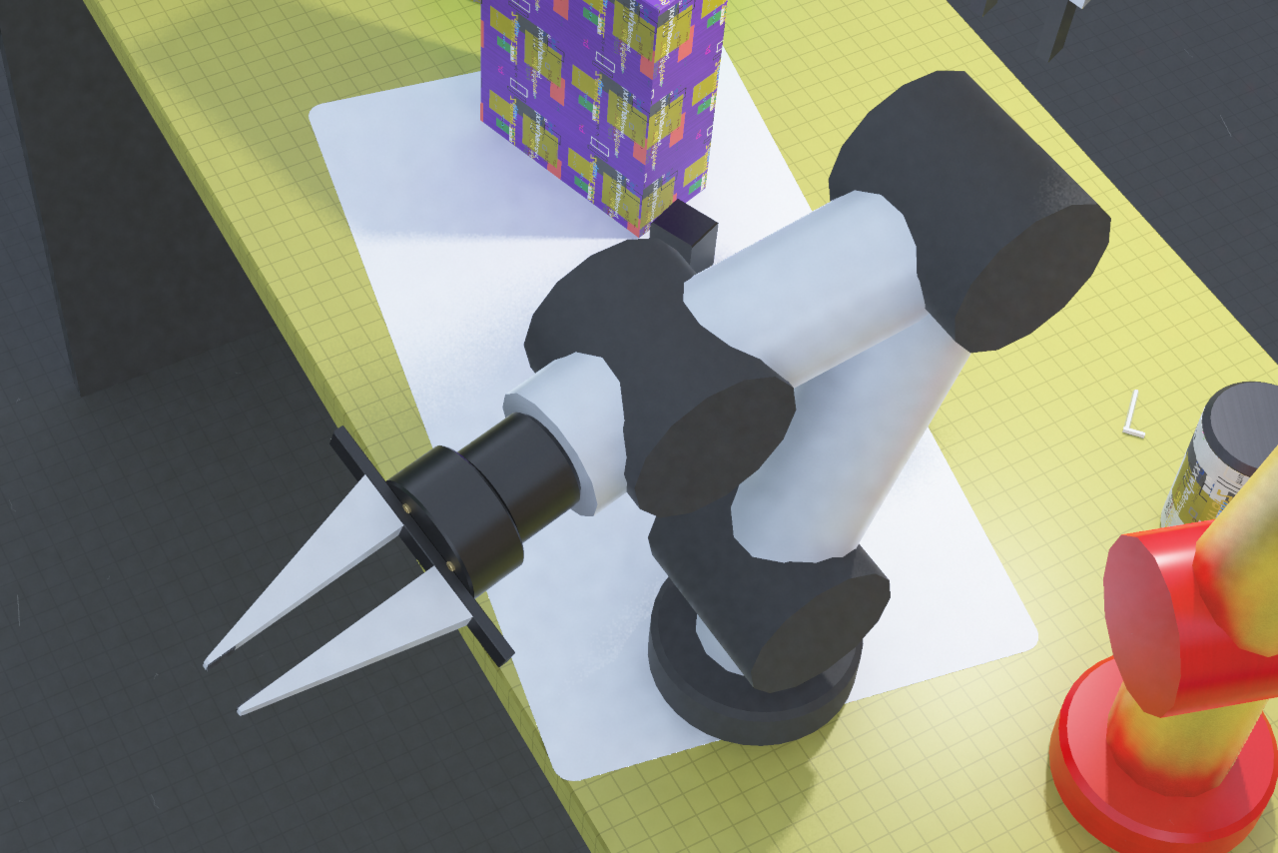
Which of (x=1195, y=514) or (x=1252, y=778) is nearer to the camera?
(x=1252, y=778)

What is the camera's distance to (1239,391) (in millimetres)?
1350

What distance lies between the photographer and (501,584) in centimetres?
136.7

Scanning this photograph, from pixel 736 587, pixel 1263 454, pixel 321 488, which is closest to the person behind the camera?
pixel 736 587

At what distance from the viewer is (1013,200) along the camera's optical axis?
1.053 m

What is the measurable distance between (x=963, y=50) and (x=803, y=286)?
2.127 feet

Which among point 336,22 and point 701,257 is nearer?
point 701,257

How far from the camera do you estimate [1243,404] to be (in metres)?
1.344

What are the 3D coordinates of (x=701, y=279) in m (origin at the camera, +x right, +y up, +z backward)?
(0.030, 0.072, -1.108)

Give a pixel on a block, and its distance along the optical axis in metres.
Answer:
(687, 234), 1.490 metres

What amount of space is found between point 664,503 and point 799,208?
503mm

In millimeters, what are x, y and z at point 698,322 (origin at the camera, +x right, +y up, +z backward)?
(28, 50, -1091)

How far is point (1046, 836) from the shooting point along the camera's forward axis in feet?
4.220

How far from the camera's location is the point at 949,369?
1138mm

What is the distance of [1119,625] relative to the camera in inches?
47.26

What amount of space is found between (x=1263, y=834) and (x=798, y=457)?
0.364 metres

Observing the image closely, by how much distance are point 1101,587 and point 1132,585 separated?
21.9cm

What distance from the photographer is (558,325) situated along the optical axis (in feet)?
3.640
